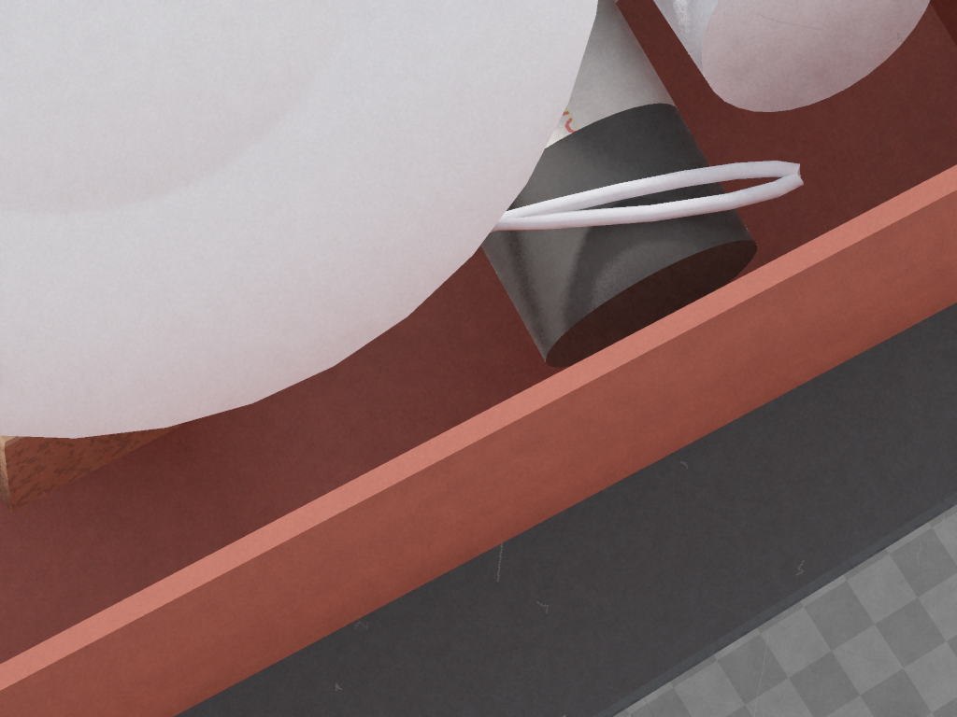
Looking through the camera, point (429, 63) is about 21 in away.
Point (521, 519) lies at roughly 24 in from the camera.
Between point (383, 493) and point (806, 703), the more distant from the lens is point (806, 703).
